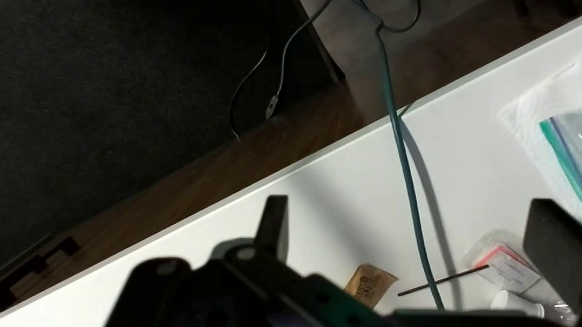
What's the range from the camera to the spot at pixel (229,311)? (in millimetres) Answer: 116 mm.
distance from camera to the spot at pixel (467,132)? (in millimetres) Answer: 475 mm.
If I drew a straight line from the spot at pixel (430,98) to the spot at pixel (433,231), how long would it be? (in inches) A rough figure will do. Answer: 6 in.
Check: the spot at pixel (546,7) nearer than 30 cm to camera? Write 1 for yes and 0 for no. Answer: 0
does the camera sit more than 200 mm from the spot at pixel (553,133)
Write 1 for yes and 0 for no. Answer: 1
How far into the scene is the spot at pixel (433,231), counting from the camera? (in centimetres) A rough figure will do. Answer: 52 cm.
